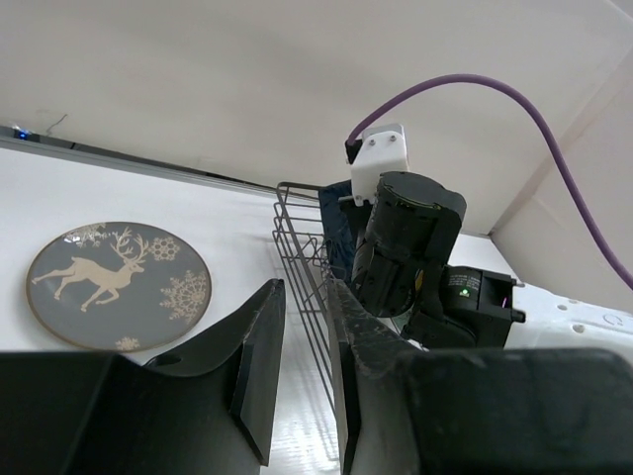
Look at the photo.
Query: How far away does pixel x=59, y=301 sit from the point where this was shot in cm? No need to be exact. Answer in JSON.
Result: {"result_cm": 44}
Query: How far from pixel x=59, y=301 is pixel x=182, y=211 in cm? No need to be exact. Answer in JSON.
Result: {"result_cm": 25}
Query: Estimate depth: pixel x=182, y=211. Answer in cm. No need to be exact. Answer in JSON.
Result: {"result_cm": 64}
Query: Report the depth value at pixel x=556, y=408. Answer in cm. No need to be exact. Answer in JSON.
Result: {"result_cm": 3}
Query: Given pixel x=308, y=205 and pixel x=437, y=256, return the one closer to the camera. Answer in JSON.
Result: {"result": "pixel x=437, y=256"}
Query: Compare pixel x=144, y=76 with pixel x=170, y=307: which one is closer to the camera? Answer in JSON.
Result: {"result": "pixel x=170, y=307"}
